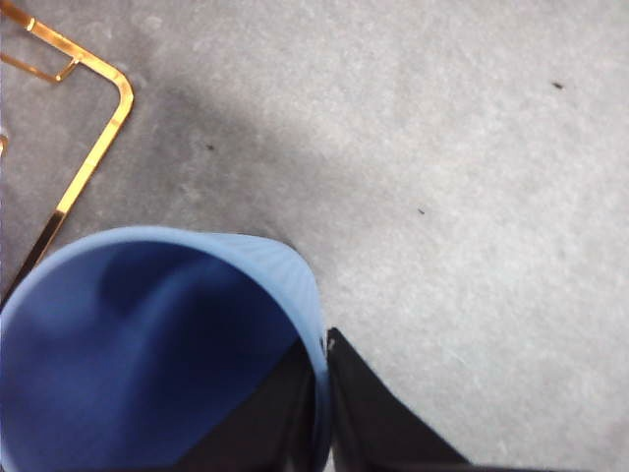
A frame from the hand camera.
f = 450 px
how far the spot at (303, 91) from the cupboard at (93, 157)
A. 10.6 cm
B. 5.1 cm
A

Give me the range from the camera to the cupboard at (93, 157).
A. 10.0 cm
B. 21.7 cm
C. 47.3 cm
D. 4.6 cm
B

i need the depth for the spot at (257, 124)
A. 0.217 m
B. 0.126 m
A

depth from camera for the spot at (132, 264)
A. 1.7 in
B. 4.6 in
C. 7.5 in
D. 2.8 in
B

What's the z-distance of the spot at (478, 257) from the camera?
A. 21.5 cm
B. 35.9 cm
A

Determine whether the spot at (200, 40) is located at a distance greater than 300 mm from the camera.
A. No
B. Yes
A

